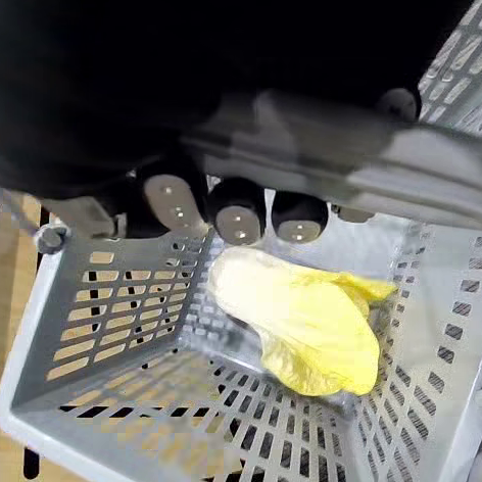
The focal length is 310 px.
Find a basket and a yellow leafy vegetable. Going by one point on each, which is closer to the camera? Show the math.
Basket: pixel (132, 382), depth ≈ 25.5 cm
Yellow leafy vegetable: pixel (307, 312), depth ≈ 29.6 cm
Compare the depths: 25.5 < 29.6
Closer to the camera: basket
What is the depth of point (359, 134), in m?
0.058
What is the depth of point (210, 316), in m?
0.352
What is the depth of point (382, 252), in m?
0.305
